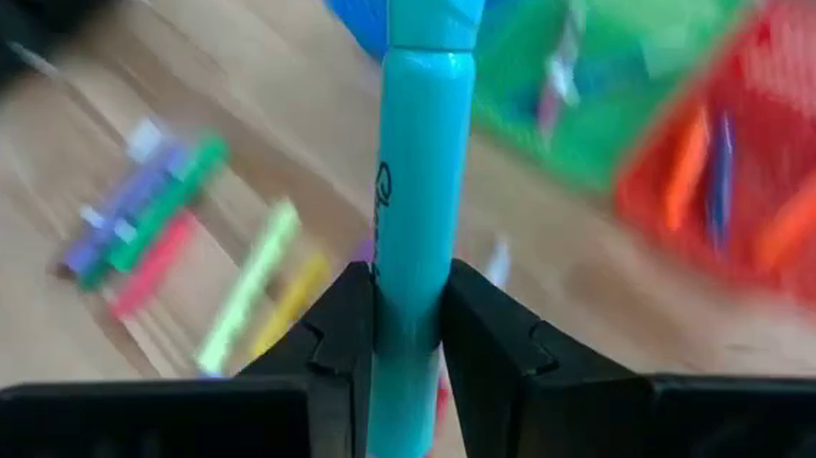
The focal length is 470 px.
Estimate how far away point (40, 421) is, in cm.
3.6
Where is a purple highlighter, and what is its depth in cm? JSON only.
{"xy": [137, 190], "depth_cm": 35.7}
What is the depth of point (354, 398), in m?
0.065
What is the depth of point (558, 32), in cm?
33.7
